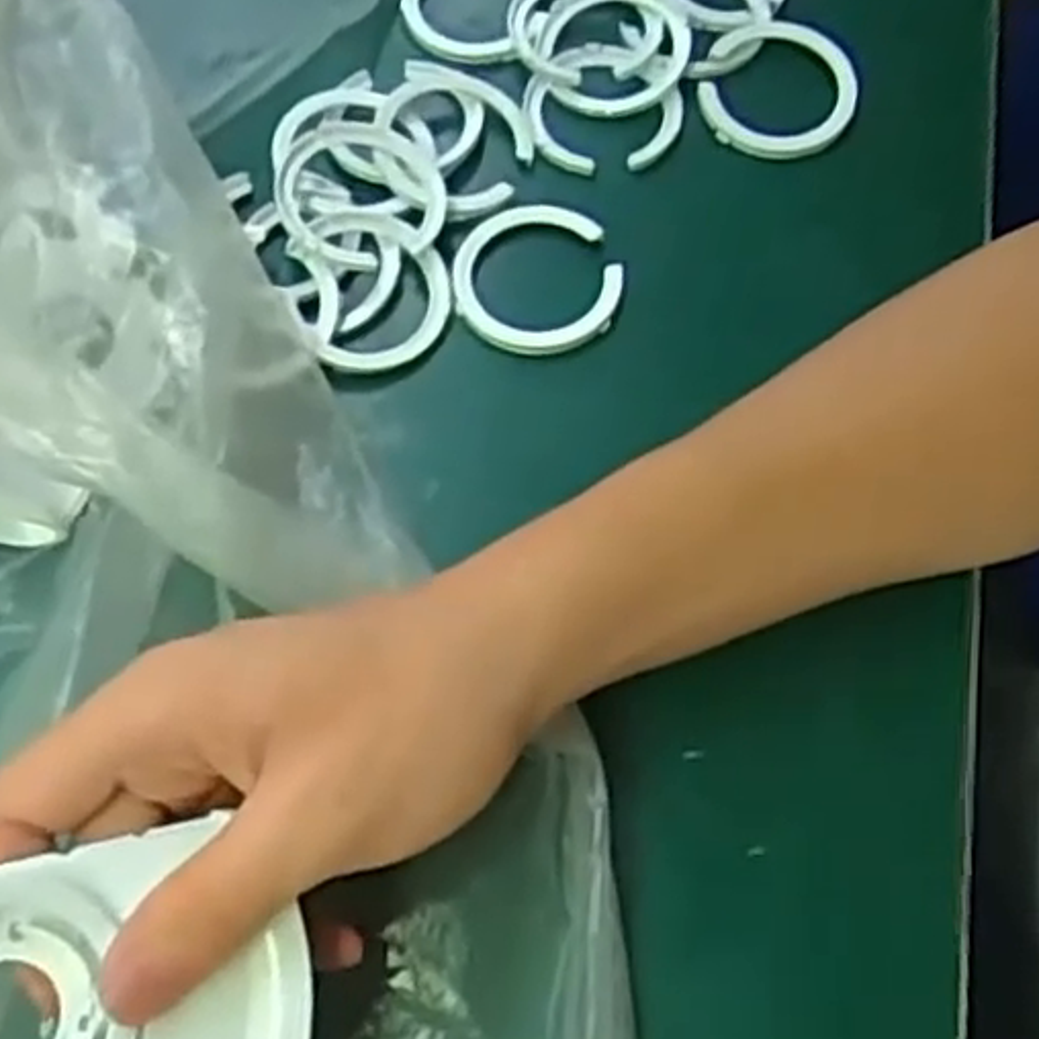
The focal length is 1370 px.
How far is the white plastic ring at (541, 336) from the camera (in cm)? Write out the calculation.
Opposite edges: (452, 280), (624, 280)
Real size ≈ 5.2 cm
Size in the image = 624 - 452 = 172 px
Distance = focal length * real size / size in the image = 1370 * 5.2 / 172 = 41.4 cm
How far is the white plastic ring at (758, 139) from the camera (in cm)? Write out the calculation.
Opposite edges: (696, 90), (860, 90)
Real size ≈ 5.3 cm
Size in the image = 860 - 696 = 164 px
Distance = focal length * real size / size in the image = 1370 * 5.3 / 164 = 44.3 cm
